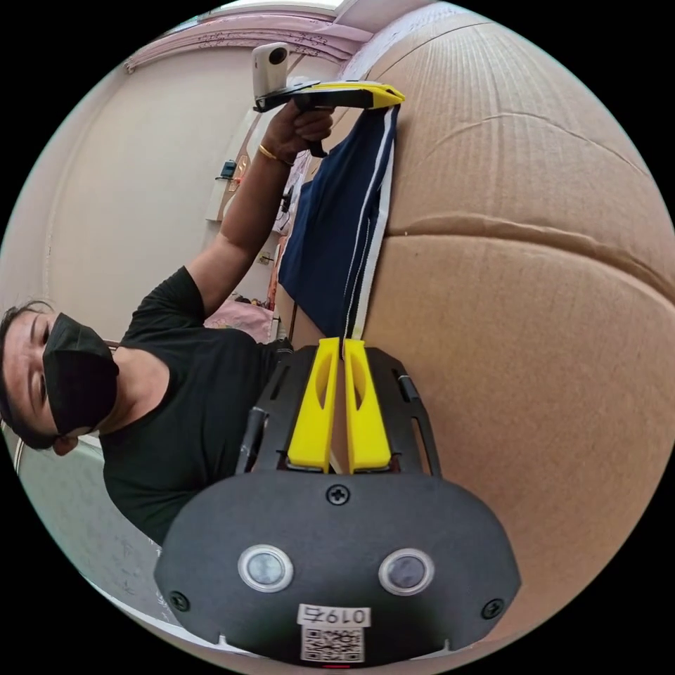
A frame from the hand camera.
Check which of pixel (255,303) and pixel (451,384) is farther from the camera. -> pixel (255,303)
What's the depth to pixel (342,254)? -> 386 millimetres
So how far away from us is pixel (249,319) in this picture? -> 2169 millimetres
Would you say pixel (218,197) or pixel (325,192) is farther from the camera? -> pixel (218,197)
